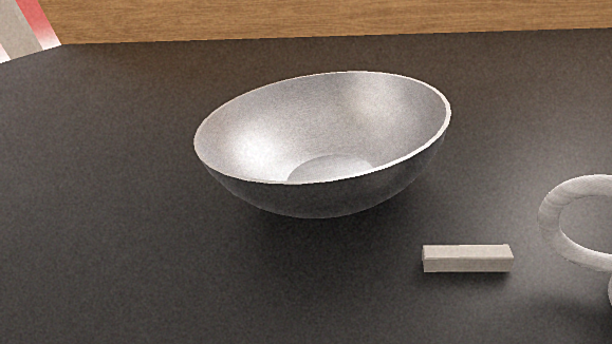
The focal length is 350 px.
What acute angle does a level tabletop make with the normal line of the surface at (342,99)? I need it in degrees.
27 deg.
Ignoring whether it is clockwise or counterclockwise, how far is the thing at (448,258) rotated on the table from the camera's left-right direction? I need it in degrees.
10 deg.
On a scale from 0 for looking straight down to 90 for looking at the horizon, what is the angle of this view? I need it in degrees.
58 deg.
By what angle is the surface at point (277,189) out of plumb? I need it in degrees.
11 deg.
